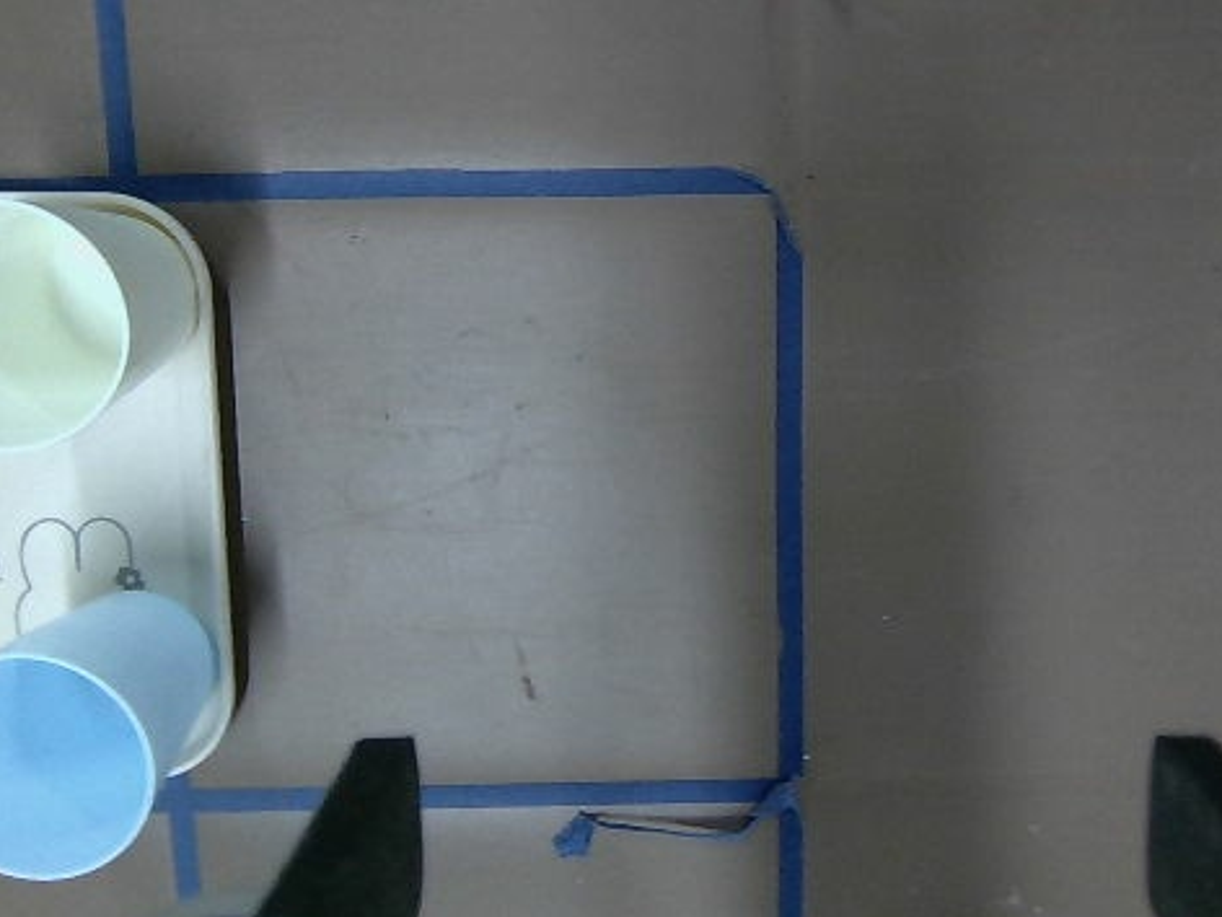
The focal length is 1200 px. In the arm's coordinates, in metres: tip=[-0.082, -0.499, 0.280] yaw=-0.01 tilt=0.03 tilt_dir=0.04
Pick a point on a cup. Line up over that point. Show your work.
Cup: at (42, 752)
Where the gripper would land: (719, 395)
Offset right in the image: about -0.246 m
Offset up in the image: about -0.117 m
Image right, in the arm's axes = (cos(yaw), sin(yaw)) = (cos(-0.01), sin(-0.01)) = (1.000, -0.010)
Image up, in the arm's axes = (-sin(yaw), cos(yaw)) = (0.010, 1.000)
Move = offset right * image right + offset up * image up = -0.246 * (1.000, -0.010) + (-0.117) * (0.010, 1.000) = (-0.247, -0.115) m
Goal = tip + move = (-0.082, -0.499) + (-0.247, -0.115) = (-0.329, -0.614) m
Distance to move = sqrt((-0.247)^2 + (-0.115)^2) = 0.272 m
Lined up before the move (within 0.02 m)? 0.272 >= 0.02, so no
